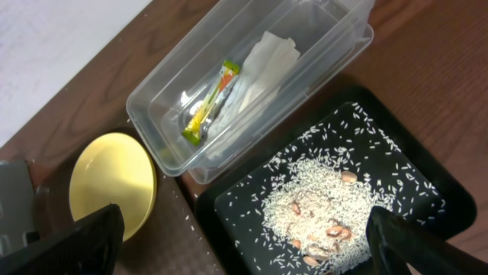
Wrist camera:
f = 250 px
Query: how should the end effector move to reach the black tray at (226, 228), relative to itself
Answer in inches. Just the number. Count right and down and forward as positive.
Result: -1, +8, +8
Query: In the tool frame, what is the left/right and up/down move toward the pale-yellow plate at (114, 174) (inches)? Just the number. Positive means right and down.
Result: -9, +7
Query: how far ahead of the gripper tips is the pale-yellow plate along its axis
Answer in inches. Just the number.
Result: 12
